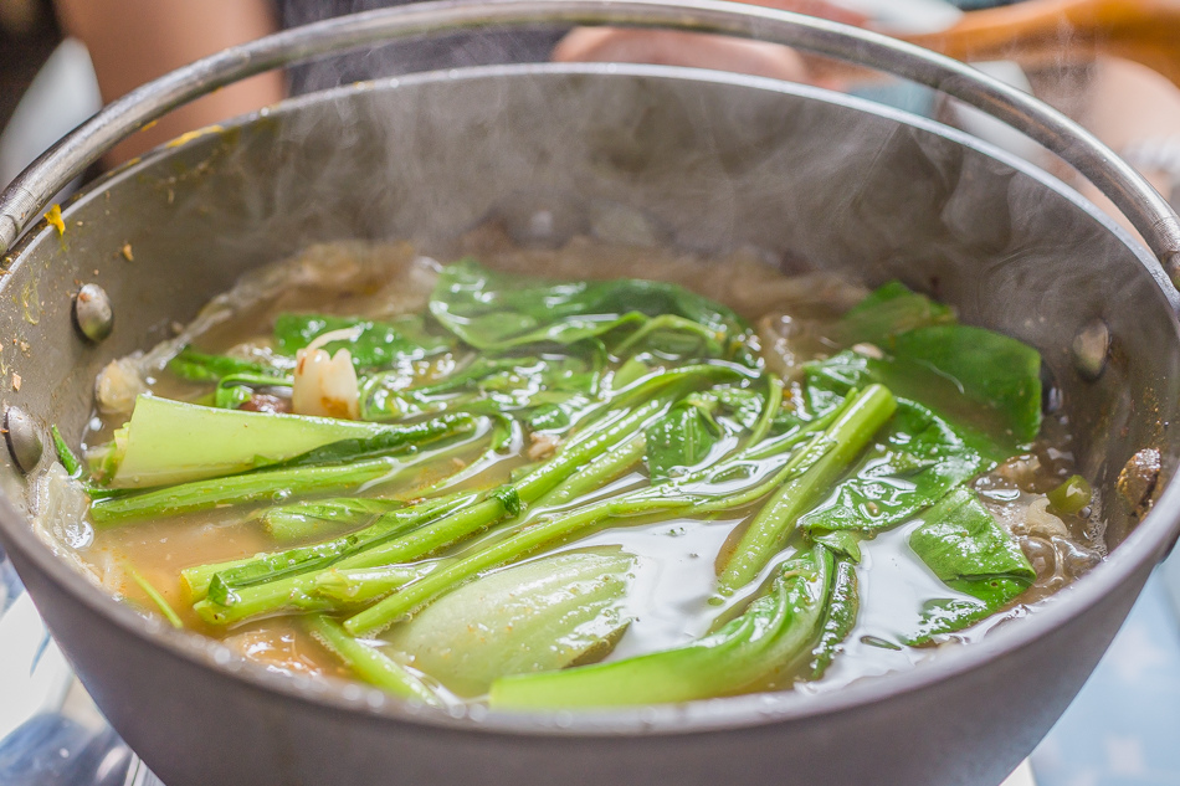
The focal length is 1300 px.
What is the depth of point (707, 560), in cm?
27.0
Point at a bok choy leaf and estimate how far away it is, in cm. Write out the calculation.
Location: (522, 621)
Edges: (395, 648), (629, 584)
Size in pixels = sqrt((629 - 395)^2 + (648 - 584)^2) = 243 px
Actual size: about 4.6 cm
Depth = focal length * actual size / size in pixels = 1300 * 4.6 / 243 = 24.6 cm
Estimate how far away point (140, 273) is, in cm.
32.3
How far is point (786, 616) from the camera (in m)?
0.242
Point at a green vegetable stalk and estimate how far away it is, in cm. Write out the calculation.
Location: (698, 658)
Edges: (494, 708), (825, 606)
Size in pixels = sqrt((825 - 494)^2 + (708 - 606)^2) = 346 px
Actual size: about 6.0 cm
Depth = focal length * actual size / size in pixels = 1300 * 6.0 / 346 = 22.5 cm
